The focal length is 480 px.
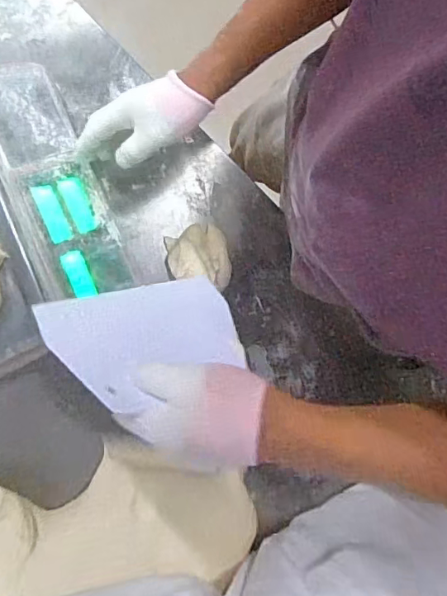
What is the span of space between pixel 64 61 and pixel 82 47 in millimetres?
32

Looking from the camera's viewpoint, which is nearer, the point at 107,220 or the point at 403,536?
the point at 107,220

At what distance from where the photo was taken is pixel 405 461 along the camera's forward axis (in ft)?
1.28

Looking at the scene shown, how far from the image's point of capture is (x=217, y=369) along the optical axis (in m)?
0.42

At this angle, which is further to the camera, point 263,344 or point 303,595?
point 263,344

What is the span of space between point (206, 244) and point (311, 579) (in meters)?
0.36

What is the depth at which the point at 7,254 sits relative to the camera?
487 millimetres

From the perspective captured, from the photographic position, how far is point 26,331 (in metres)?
0.50

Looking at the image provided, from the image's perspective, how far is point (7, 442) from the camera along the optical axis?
64.2 centimetres

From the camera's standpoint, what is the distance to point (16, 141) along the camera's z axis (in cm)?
50.9

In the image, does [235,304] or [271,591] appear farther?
[235,304]

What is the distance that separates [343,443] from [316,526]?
292 mm

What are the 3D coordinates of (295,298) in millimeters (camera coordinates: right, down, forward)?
(89, -15, 649)

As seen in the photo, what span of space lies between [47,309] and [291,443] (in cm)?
22.8

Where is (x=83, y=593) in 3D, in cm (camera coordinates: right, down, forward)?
(-14.9, 27.9, 58.7)

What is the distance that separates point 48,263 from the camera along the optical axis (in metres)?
0.52

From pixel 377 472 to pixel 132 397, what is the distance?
184 mm

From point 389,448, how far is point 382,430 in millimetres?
13

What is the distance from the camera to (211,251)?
23.69 inches

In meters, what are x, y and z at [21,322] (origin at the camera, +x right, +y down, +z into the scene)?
(-0.210, 0.015, 0.503)

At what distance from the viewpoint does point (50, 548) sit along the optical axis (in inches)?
23.38
